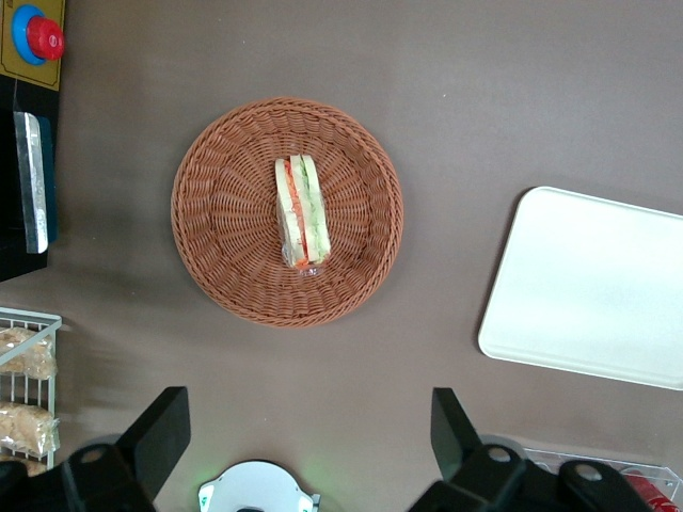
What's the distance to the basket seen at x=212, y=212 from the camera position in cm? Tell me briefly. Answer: Approximately 57 cm.
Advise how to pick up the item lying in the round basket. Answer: Grip its sides gently, without squashing it.
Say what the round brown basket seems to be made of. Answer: It seems to be woven from wicker or a similar wicker-look material.
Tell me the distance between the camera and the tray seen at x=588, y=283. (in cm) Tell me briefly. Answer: It's about 62 cm away.
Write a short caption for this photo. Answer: A robot's view of a tabletop with food in a round basket beside an empty tray.
